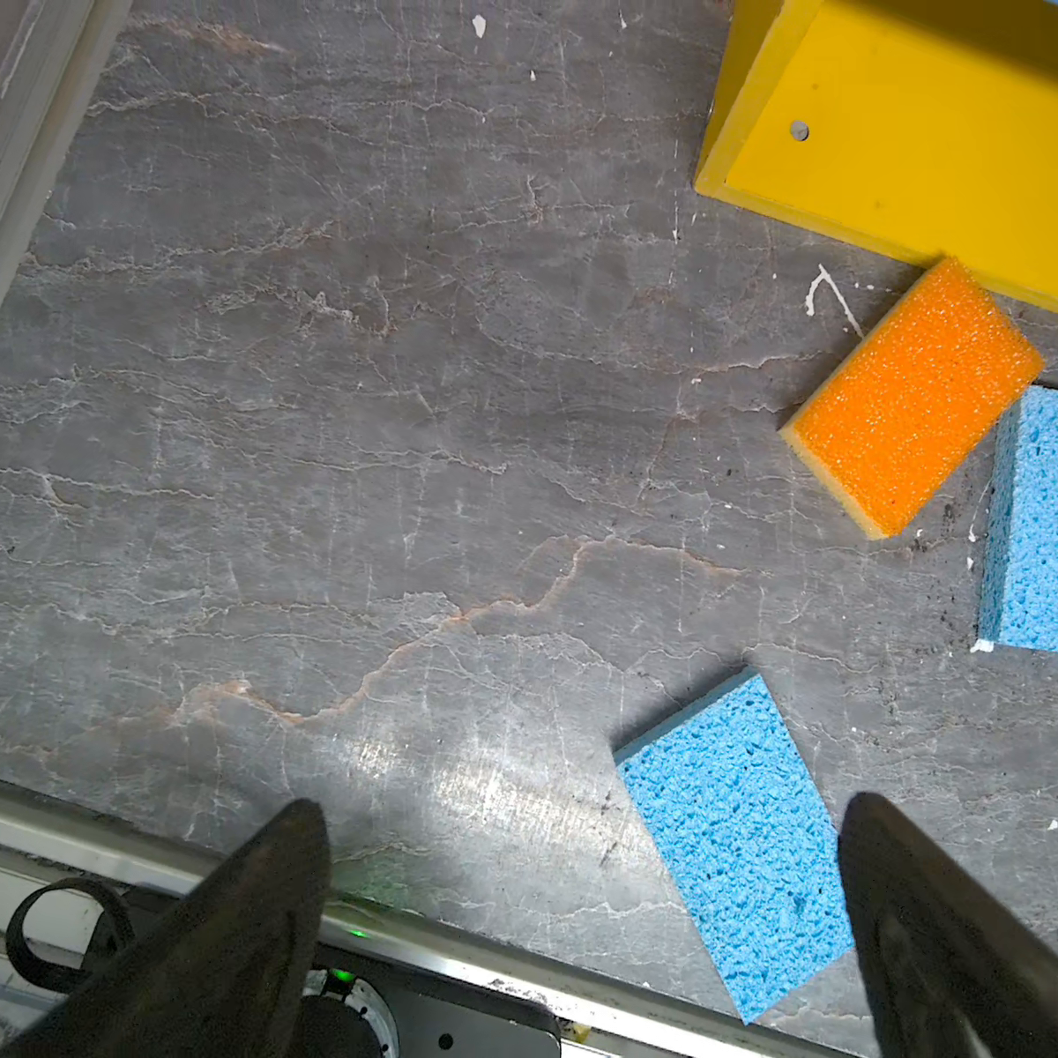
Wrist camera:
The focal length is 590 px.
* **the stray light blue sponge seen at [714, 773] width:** 7.4 cm
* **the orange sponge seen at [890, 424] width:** 7.1 cm
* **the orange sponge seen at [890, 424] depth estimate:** 27.8 cm
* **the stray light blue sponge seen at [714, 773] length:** 12.4 cm
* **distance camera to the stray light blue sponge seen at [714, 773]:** 26.3 cm
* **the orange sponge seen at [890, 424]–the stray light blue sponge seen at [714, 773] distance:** 17.1 cm
